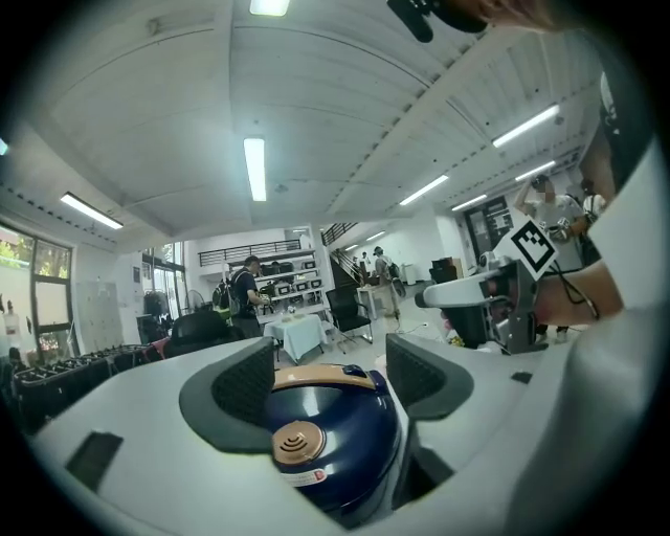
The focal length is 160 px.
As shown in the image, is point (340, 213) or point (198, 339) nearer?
point (198, 339)

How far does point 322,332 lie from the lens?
2343mm

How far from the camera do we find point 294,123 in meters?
1.363

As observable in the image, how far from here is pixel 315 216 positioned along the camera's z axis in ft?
12.744

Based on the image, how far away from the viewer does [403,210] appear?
4.681 m

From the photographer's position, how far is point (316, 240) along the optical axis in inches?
150.40

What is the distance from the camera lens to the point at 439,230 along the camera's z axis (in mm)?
4236

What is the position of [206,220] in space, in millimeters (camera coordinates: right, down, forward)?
(-2630, -885, 2715)

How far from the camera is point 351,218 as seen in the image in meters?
4.273

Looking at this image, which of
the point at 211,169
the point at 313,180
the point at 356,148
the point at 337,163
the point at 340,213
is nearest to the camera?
the point at 211,169

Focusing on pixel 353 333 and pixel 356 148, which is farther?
pixel 353 333

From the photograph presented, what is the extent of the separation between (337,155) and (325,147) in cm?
27.0

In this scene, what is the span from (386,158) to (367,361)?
9.599 feet

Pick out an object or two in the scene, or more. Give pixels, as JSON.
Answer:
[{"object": "cooker", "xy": [330, 440]}, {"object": "cap", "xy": [297, 442]}]

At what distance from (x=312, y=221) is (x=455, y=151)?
133.62 inches

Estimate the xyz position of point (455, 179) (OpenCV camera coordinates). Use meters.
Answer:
(3.051, -2.077, 3.074)

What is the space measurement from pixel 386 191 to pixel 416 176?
0.726 meters

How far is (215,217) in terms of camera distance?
2.710m
